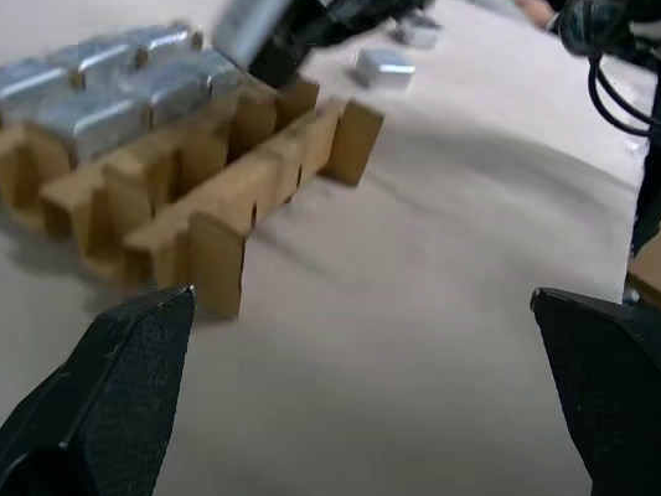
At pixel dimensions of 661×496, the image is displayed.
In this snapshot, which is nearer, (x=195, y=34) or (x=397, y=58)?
(x=195, y=34)

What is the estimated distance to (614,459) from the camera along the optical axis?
0.073 metres

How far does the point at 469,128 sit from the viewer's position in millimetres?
413

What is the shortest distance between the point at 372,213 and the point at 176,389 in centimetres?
21.5

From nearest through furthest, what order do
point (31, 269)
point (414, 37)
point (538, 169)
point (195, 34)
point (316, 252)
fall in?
point (31, 269)
point (316, 252)
point (195, 34)
point (538, 169)
point (414, 37)

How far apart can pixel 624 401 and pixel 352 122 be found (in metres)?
0.241

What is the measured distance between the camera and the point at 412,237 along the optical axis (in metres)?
0.284

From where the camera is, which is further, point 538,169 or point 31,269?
point 538,169

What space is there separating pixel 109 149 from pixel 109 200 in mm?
28

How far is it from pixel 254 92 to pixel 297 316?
14.8 cm

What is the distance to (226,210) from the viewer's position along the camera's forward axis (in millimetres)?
212

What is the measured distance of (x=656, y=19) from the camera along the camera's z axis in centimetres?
29.5

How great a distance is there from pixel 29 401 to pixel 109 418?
0.034 feet

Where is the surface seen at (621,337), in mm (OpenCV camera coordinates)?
(43, 13, 73)

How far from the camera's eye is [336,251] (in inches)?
10.17

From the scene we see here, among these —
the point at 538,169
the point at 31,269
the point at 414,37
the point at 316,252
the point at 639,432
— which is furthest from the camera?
the point at 414,37

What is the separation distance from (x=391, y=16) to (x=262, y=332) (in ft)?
0.583

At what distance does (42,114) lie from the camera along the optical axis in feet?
0.681

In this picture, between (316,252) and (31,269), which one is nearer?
(31,269)

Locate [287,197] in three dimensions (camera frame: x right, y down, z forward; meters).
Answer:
(-0.023, -0.028, 0.272)

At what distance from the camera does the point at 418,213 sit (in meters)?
0.303

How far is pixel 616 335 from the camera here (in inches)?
2.94

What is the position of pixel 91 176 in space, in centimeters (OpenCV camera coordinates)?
(-9.9, -3.0, 20.2)
